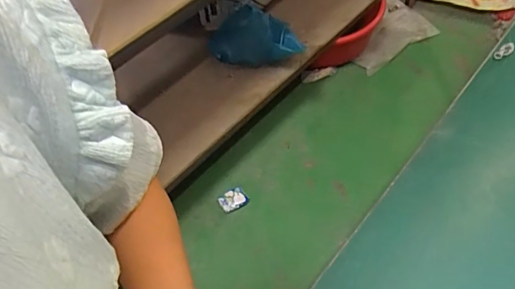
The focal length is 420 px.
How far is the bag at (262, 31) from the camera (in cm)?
119.9
